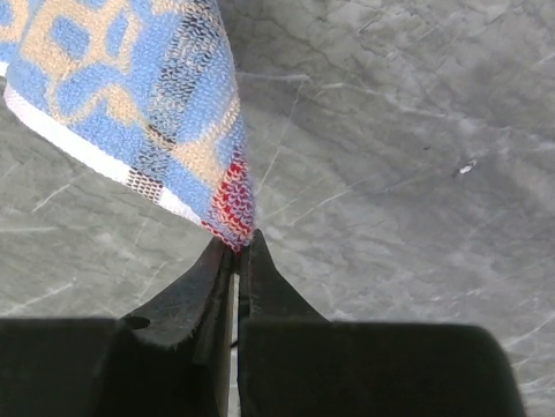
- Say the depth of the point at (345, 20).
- Its depth is about 174 mm.
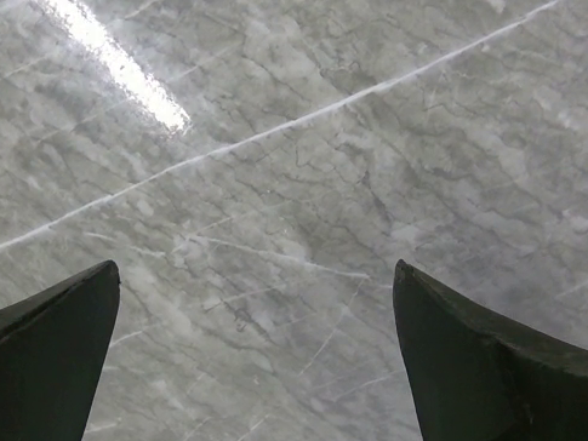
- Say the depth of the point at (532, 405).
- Its depth is about 71 mm.
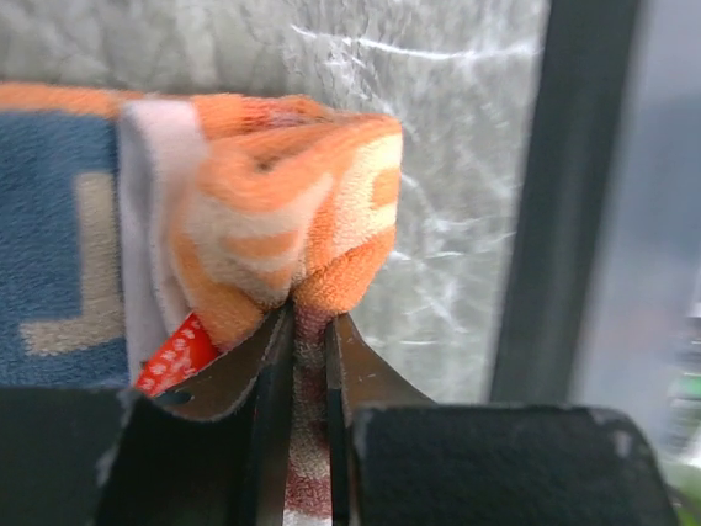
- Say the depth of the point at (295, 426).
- Its depth is about 132 mm.
